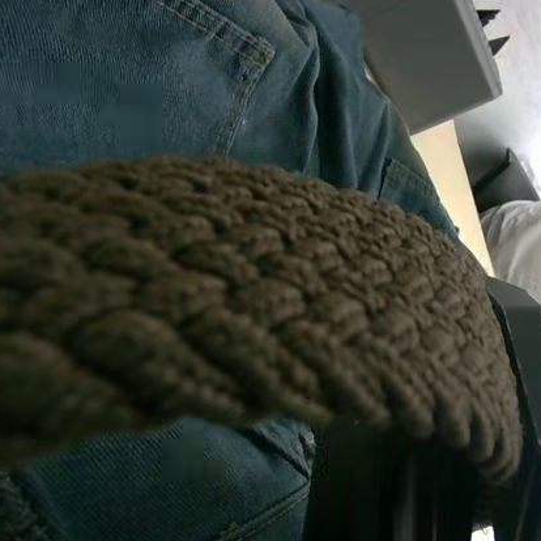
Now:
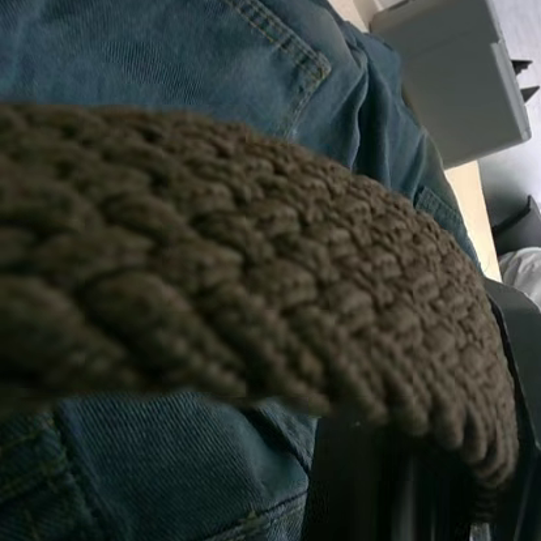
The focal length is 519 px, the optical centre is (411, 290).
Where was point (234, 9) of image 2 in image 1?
[157, 3]
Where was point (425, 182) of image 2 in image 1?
[392, 154]
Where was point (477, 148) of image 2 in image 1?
[446, 110]
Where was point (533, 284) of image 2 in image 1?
[517, 239]
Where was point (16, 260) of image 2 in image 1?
on the gripper
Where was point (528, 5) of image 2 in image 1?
out of view
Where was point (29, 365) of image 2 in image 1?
on the gripper
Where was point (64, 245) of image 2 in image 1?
on the gripper
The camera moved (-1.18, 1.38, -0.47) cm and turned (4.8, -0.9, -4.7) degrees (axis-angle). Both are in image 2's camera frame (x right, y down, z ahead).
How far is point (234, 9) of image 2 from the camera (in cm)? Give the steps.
Same point in image 1: (157, 3)
Lens distortion: small
Corrected for the turn = (157, 3) rotated by (-4.8, 0.9, 4.7) degrees = (199, 41)
Parallax in x = 199 - 234 = -35 px
Pixels from centre = 199 - 411 = -212 px
Depth = (focal length × move right - pixels from centre × move ahead) / parallax = (519 × (-1.18) - (-212) × (-0.47)) / (-35) = (-612.42 - 99.64) / (-35) = -712.06 / (-35) = 20.3 cm
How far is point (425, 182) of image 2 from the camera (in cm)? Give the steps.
Same point in image 1: (392, 154)
Lens distortion: small
Corrected for the turn = (392, 154) rotated by (-4.8, 0.9, 4.7) degrees = (410, 199)
Parallax in y = 199 - 182 = 17 px
Pixels from centre = 199 - 290 = -91 px
Depth = (focal length × move down - pixels from centre × move ahead) / parallax = (519 × 1.38 - (-91) × (-0.47)) / 17 = (716.22 - 42.77) / 17 = 673.45 / 17 = 39.6 cm
